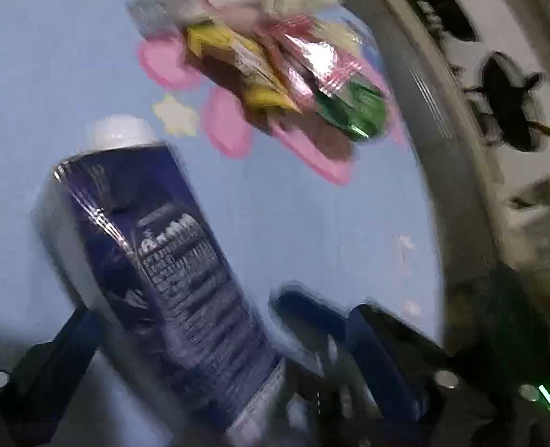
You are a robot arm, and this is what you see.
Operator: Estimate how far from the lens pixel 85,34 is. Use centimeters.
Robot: roughly 13 cm
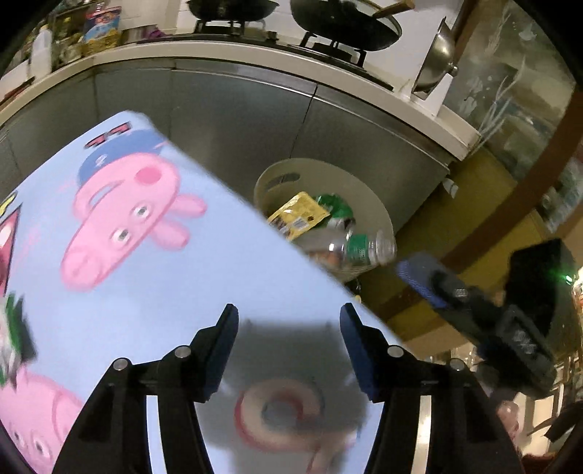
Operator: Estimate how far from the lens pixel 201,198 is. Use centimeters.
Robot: roughly 21 cm
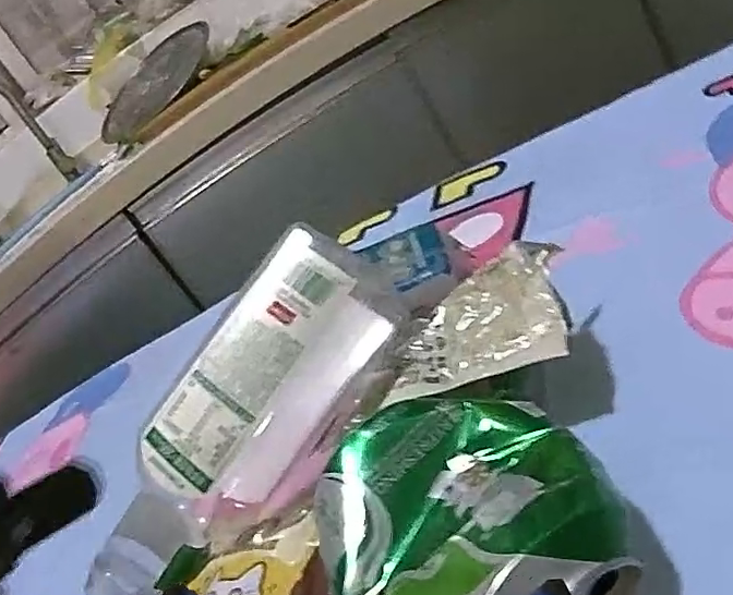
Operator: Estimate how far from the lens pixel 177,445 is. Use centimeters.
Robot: roughly 27 cm
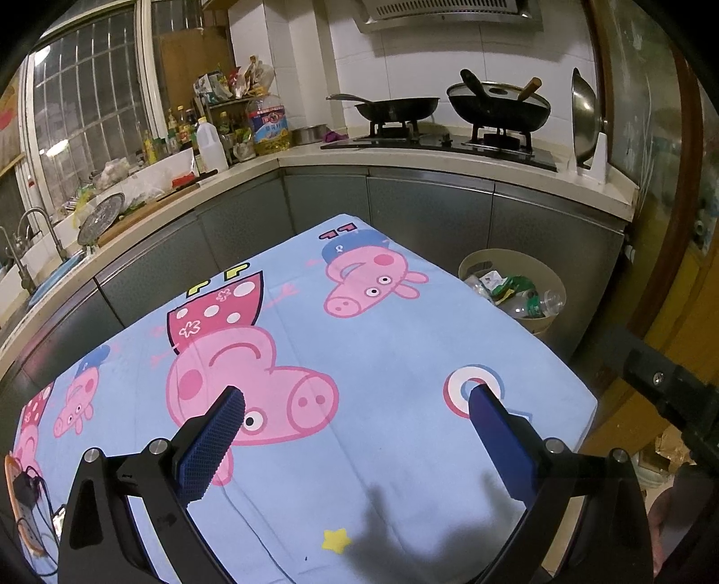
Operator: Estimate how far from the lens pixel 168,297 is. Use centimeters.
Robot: roughly 72 cm
